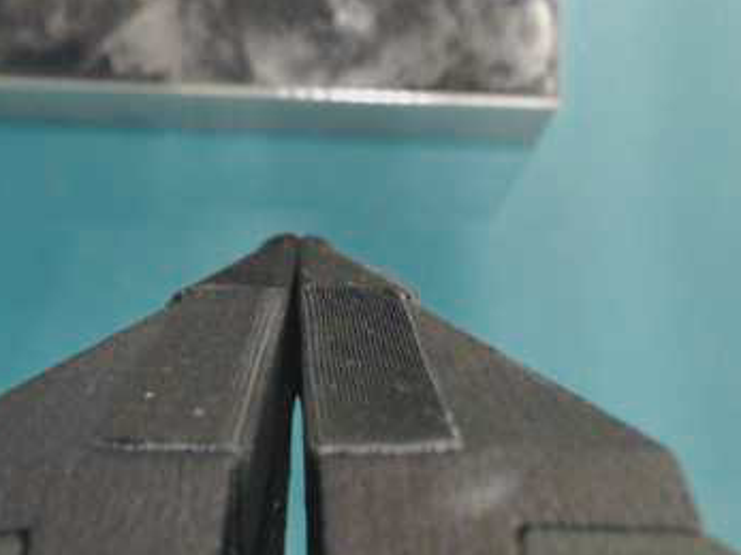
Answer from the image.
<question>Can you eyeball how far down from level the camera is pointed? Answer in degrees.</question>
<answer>77°</answer>
